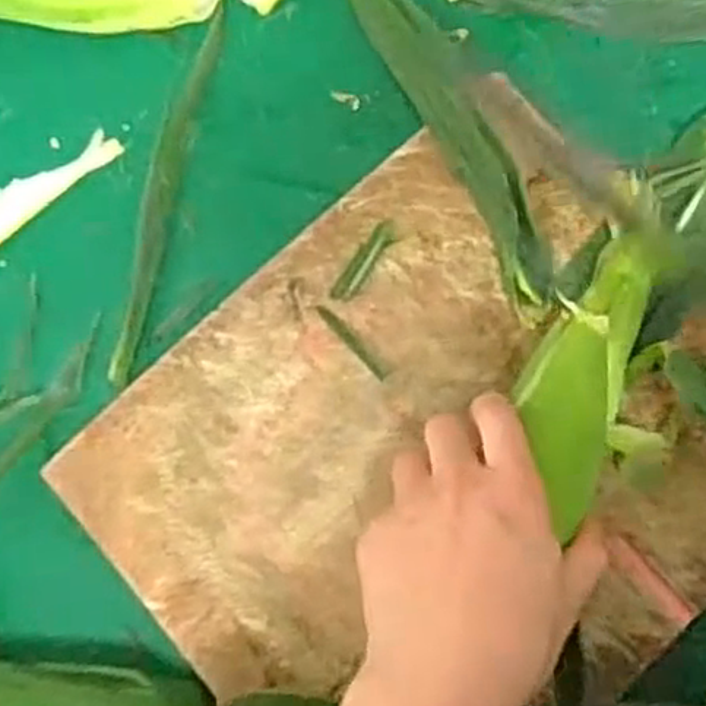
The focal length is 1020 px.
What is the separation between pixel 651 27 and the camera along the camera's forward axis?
492mm

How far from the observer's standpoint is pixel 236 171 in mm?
533

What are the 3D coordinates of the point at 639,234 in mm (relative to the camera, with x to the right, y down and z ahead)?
(135, -55, 464)

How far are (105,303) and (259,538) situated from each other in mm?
143

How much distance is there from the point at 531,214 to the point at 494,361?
0.244 ft

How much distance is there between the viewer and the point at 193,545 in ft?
1.64

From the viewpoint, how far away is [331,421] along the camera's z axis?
1.650ft

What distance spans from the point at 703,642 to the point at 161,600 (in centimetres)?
25.2

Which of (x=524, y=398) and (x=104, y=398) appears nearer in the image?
(x=524, y=398)

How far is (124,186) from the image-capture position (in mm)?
542

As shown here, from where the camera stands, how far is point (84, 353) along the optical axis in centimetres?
53.3

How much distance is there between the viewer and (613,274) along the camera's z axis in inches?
18.15

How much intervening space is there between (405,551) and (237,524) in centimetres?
12.2

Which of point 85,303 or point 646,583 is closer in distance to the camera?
point 646,583

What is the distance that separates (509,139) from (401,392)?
135mm

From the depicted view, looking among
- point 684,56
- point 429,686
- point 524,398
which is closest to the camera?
point 429,686

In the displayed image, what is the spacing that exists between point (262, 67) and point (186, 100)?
0.04 m

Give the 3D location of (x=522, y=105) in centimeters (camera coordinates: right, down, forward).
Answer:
(8.5, -12.4, 49.6)

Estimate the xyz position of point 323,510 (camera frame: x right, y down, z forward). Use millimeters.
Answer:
(-12, 73, 499)

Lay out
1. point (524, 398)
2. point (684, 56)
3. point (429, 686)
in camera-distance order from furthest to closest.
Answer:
point (684, 56), point (524, 398), point (429, 686)

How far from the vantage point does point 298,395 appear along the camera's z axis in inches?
19.83

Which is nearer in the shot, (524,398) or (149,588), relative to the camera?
(524,398)

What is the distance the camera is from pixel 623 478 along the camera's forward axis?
0.47 metres
